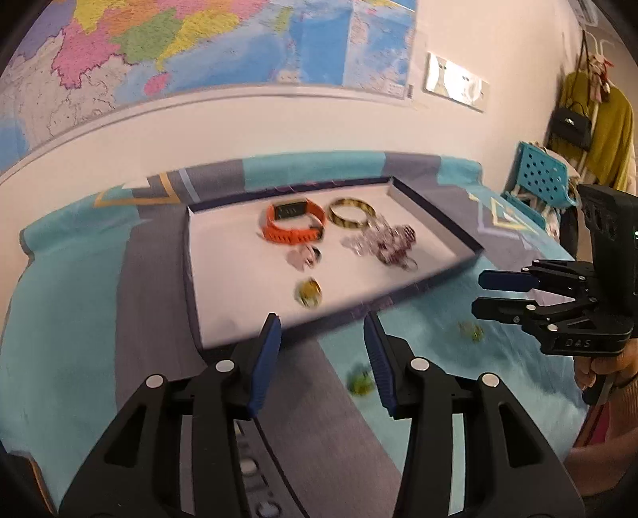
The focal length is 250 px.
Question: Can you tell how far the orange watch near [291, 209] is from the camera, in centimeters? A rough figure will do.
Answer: 28 cm

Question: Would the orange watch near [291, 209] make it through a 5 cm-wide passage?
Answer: nope

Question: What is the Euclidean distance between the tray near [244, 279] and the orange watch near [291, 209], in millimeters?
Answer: 107 mm

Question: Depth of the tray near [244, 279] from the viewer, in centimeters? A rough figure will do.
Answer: 21 cm

